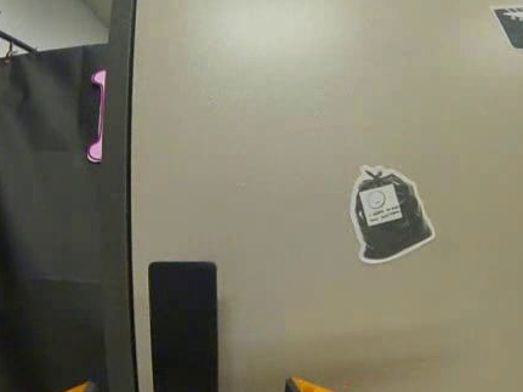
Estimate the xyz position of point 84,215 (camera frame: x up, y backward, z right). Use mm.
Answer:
(-64, -1124, -536)

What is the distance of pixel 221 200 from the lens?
0.650 feet

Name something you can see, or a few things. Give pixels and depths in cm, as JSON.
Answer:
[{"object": "cabinet door", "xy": [383, 251], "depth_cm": 19.1}]

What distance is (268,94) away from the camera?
0.679ft

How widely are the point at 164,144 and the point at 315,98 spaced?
8.5cm

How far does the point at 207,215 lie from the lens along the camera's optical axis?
0.197m

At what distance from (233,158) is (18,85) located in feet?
4.804

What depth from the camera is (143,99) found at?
0.209 metres

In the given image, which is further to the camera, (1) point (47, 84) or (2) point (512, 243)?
(1) point (47, 84)

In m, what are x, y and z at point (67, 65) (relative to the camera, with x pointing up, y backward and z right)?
(0.590, -1.326, -0.723)

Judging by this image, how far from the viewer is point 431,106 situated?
201mm

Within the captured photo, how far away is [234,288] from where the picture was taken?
7.51 inches

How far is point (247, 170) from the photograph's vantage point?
20.0 cm

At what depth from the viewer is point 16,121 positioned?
1.204 m

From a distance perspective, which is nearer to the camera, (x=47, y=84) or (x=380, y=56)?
(x=380, y=56)

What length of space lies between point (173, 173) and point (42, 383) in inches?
43.43

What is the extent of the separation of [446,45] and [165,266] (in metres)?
0.212

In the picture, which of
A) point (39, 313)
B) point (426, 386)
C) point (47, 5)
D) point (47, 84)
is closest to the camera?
point (426, 386)
